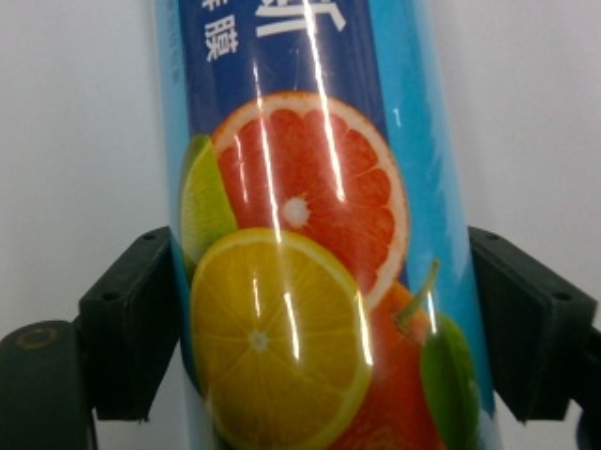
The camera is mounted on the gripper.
Query: What is the distance between pixel (34, 128) and the roll near (307, 233), measured point to point? In mm, please.
Result: 100 millimeters.
Query: Any idea how far pixel (49, 75) is from pixel (573, 102)? In mm, please.
Result: 159 millimeters.
Query: Is pixel (38, 210) or is the roll near (307, 233) the farther one from the camera?
Result: Pixel (38, 210).
Query: I'm trying to tell which is farther from the camera, pixel (19, 190) or pixel (117, 300).
Result: Pixel (19, 190).
Query: What's the camera depth reading for pixel (34, 128)? In mm, please.
Result: 112 millimeters.
Query: how far away is pixel (49, 75) from the camera in this shot
In mm, please.
Result: 115 millimeters.
